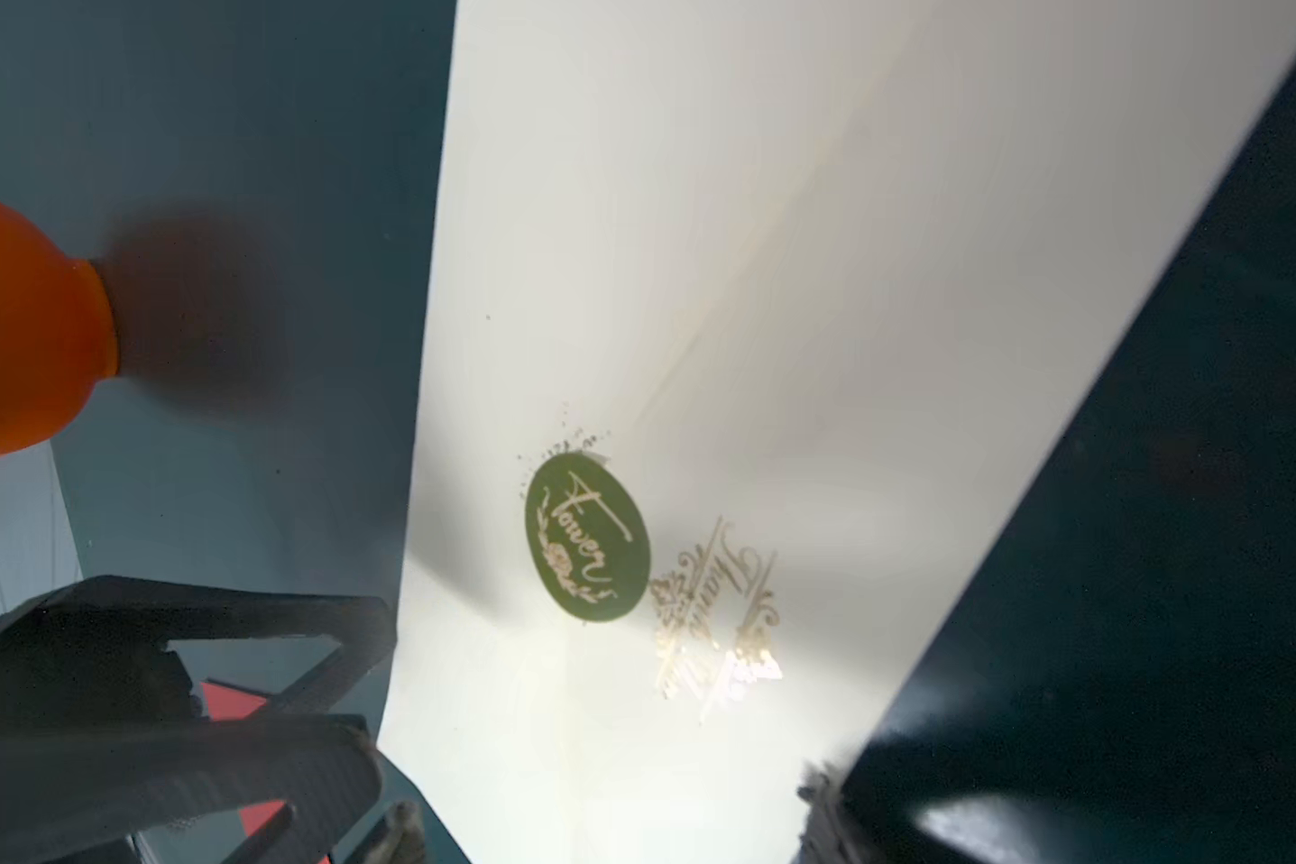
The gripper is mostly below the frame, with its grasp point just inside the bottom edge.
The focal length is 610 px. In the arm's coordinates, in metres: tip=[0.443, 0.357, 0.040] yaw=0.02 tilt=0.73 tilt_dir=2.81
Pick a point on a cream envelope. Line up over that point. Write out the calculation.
Cream envelope: at (821, 201)
Going straight down, the gripper lands at: (678, 769)
Gap right in the image ≈ 0.020 m
Gap up in the image ≈ 0.088 m
Image right, in the arm's axes = (cos(yaw), sin(yaw)) = (cos(0.02), sin(0.02)) = (1.000, 0.020)
Image up, in the arm's axes = (-sin(yaw), cos(yaw)) = (-0.020, 1.000)
Move = gap right · image right + gap up · image up = 0.020 · (1.000, 0.020) + 0.088 · (-0.020, 1.000) = (0.018, 0.088) m
New position = tip + move = (0.443, 0.357) + (0.018, 0.088) = (0.461, 0.445) m
Distance to move = √(0.018² + 0.088²) = 0.090 m
Lined up before moving (within 0.02 m)? 0.090 ≥ 0.02, so no
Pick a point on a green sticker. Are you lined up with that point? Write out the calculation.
Green sticker: at (580, 513)
Going straight down, the gripper lands at: (678, 769)
Gap right in the image ≈ -0.022 m
Gap up in the image ≈ 0.042 m
Image right, in the arm's axes = (cos(yaw), sin(yaw)) = (cos(0.02), sin(0.02)) = (1.000, 0.020)
Image up, in the arm's axes = (-sin(yaw), cos(yaw)) = (-0.020, 1.000)
Move = gap right · image right + gap up · image up = -0.022 · (1.000, 0.020) + 0.042 · (-0.020, 1.000) = (-0.023, 0.042) m
New position = tip + move = (0.443, 0.357) + (-0.023, 0.042) = (0.420, 0.399) m
Distance to move = √((-0.023)² + 0.042²) = 0.048 m
Lined up (within 0.02 m)? 0.048 ≥ 0.02, so no
